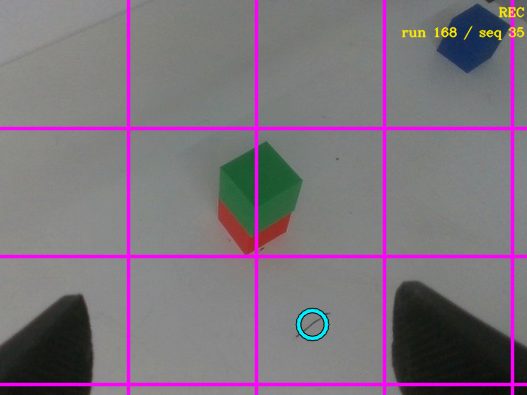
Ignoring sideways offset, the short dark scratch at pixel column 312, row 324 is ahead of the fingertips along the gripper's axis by 0.269 m.
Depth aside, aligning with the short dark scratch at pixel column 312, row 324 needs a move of 0.070 m right and 0.198 m down.
